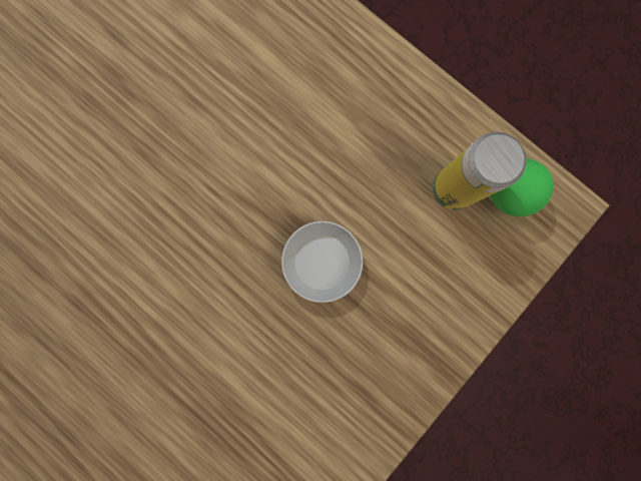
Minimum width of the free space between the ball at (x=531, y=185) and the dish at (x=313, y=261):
0.164 m
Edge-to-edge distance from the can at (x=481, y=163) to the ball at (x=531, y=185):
0.007 m
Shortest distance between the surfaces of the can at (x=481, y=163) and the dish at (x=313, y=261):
0.111 m
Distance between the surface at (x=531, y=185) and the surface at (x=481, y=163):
0.105 m
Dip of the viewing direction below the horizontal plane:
85 degrees
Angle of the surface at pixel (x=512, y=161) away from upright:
90 degrees
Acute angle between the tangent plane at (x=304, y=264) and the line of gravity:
90 degrees
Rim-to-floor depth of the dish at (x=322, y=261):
0.024 m
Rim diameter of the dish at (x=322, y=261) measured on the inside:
0.090 m
